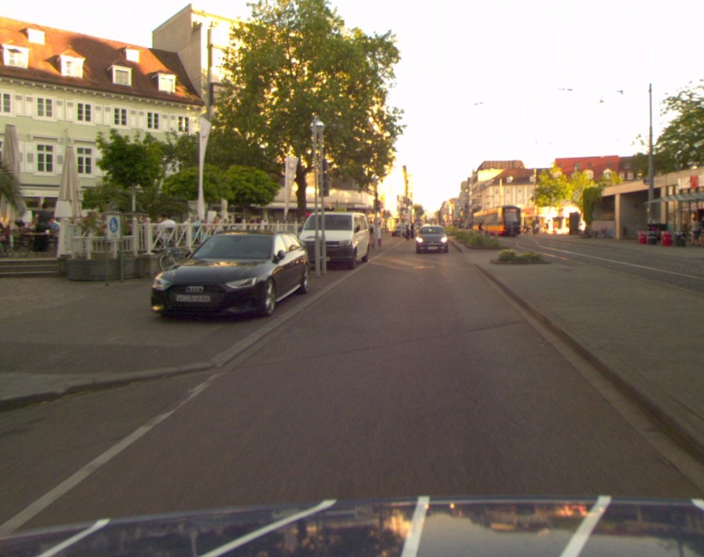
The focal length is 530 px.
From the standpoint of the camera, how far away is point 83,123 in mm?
41373

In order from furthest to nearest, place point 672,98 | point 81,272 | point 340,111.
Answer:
point 672,98 > point 340,111 > point 81,272

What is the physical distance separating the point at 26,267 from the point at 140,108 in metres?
31.3

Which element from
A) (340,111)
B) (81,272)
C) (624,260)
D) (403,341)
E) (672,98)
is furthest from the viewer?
(672,98)

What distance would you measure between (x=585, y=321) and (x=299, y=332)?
14.3 feet

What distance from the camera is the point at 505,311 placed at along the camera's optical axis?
9.65 m

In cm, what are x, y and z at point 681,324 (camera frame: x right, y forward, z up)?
(463, 697, -65)

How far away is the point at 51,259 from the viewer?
727 inches

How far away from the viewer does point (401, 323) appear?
9.11 metres

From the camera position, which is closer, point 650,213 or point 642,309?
point 642,309

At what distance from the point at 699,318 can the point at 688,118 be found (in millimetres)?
42635

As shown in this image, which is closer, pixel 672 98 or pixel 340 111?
pixel 340 111

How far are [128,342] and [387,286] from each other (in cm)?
730

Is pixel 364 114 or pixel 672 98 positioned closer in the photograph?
pixel 364 114

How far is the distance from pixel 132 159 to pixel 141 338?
8888 mm

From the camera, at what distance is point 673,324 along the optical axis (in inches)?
276

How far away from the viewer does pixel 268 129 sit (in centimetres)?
2981

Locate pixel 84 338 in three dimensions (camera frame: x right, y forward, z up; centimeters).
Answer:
(-374, 845, -82)

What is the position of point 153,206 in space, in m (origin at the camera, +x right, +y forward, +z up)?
(-9.54, 27.97, 3.67)

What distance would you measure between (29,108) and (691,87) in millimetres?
49384

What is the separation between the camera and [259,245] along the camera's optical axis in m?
10.4

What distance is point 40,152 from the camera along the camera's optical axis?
40118 millimetres

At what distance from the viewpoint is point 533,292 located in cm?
1068
